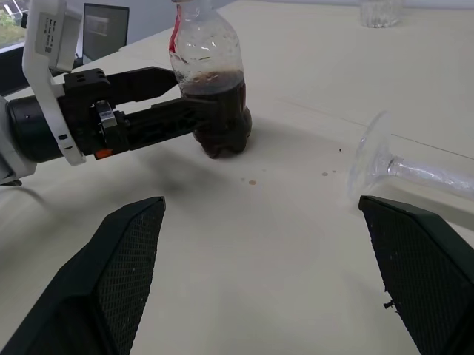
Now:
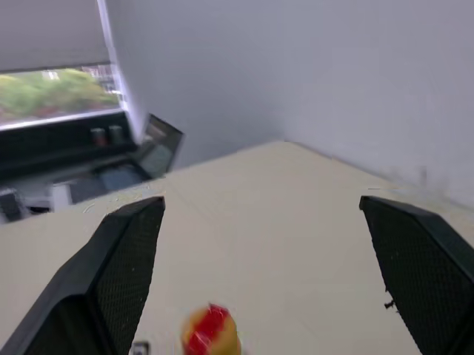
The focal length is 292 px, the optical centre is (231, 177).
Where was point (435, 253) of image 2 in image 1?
on the gripper
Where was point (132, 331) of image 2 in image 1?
on the gripper
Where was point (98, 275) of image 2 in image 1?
on the gripper
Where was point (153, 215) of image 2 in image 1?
on the gripper
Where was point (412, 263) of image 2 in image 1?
on the gripper
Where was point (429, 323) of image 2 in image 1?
on the gripper
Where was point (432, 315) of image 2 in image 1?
on the gripper
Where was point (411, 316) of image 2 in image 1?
on the gripper
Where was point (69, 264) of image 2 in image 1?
on the gripper
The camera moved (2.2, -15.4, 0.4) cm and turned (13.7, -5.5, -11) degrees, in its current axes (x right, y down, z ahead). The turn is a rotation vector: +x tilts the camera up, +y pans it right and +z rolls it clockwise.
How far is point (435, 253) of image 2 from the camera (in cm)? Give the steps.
Match in image 1: it moves with the camera, so can't triangulate
Depth ≈ 6.6 cm
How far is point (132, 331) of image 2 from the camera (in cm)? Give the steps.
Match in image 1: it moves with the camera, so can't triangulate
Depth ≈ 7.3 cm
